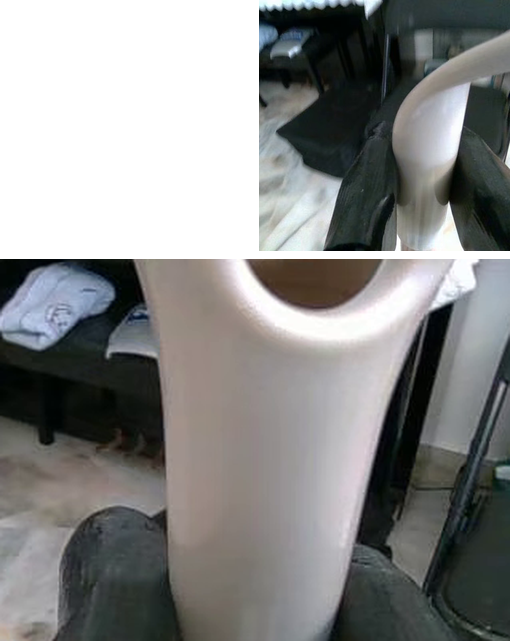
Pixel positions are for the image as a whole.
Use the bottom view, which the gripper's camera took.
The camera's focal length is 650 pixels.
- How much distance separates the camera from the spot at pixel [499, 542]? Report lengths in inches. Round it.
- Somewhere near 33 in.
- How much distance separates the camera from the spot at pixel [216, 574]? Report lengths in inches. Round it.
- Somewhere near 3 in.
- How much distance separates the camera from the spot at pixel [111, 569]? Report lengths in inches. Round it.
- Somewhere near 3 in.
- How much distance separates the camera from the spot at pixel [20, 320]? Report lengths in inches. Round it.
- Somewhere near 47 in.
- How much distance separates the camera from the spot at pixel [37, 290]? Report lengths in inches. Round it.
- Somewhere near 49 in.
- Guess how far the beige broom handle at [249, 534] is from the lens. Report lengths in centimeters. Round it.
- Looks like 6 cm.
